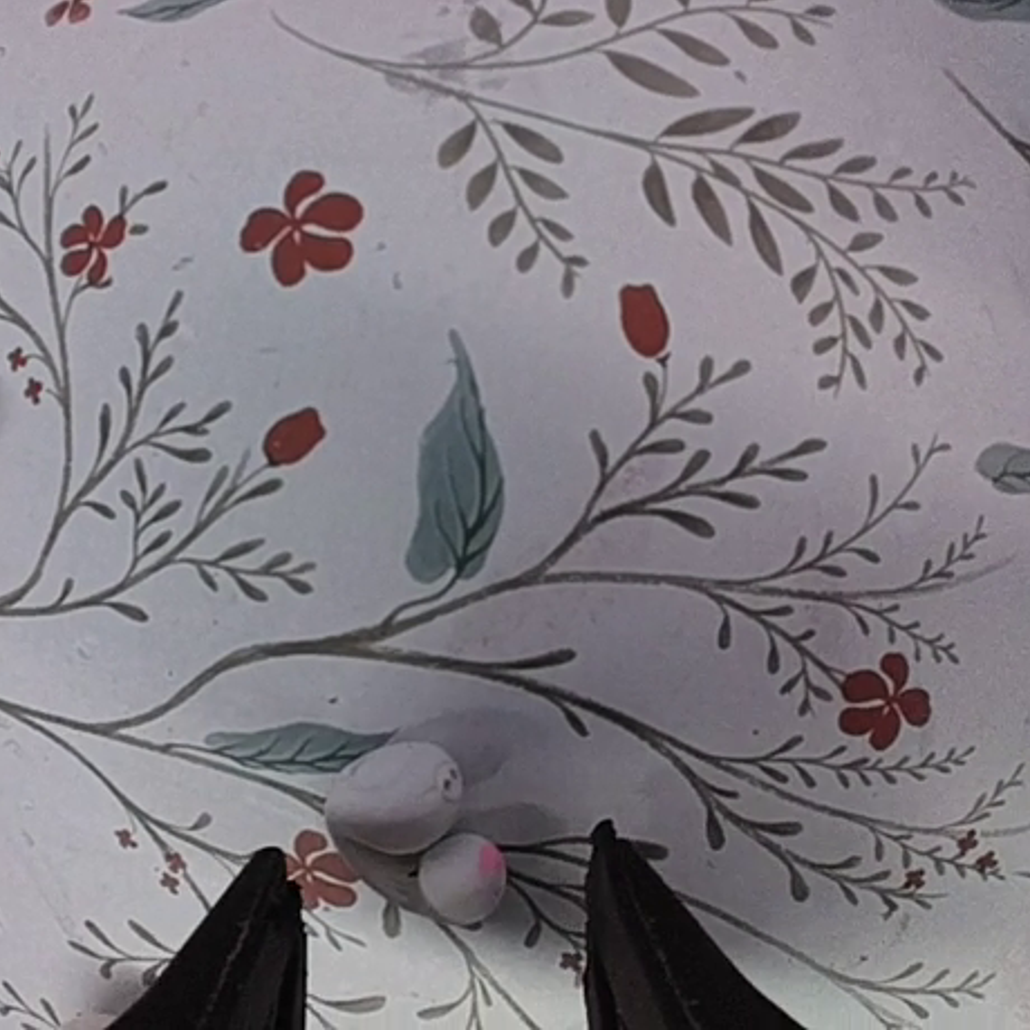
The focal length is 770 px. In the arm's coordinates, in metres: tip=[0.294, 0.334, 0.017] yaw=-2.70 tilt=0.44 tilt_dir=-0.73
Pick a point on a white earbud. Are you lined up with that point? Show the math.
White earbud: pixel (392, 804)
Spot straight below the gripper: (447, 866)
Offset right in the image ≈ -0.007 m
Offset up in the image ≈ 0.011 m
Image right, in the arm's axes = (cos(yaw), sin(yaw)) = (cos(-2.70), sin(-2.70)) = (-0.904, -0.427)
Image up, in the arm's axes = (-sin(yaw), cos(yaw)) = (0.427, -0.904)
Move = offset right × image right + offset up × image up = -0.007 × (-0.904, -0.427) + 0.011 × (0.427, -0.904) = (0.011, -0.007) m
Goal = tip + move = (0.294, 0.334) + (0.011, -0.007) = (0.305, 0.327) m
Distance to move = √(0.011² + (-0.007)²) = 0.013 m
Lined up (within 0.02 m)? 0.013 < 0.02, so yes
